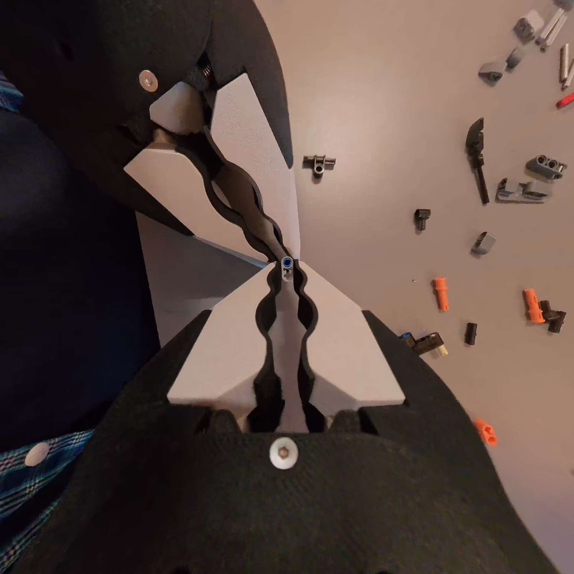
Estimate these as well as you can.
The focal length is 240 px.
In the real scene, pixel [491, 302] and pixel [439, 215] are separated by 3.0 inches, point to point.
The 3D distance between pixel [497, 372] and pixel [270, 420] comes to 6.8 inches.
Of pixel [251, 76] and pixel [357, 53], the more distant from the viewpoint is pixel [357, 53].
Seen from the camera, pixel [491, 302] lies at a depth of 7.0 inches.
